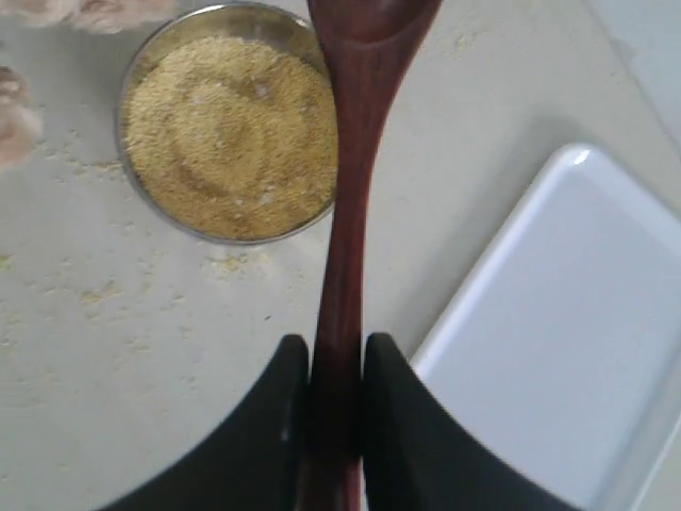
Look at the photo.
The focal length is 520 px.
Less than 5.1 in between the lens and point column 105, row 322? Nope.
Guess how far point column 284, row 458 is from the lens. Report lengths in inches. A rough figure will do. 3 in.
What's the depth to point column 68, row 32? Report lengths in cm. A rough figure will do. 34 cm.
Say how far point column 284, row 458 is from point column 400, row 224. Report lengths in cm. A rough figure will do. 31 cm.
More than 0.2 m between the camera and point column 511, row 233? Yep.
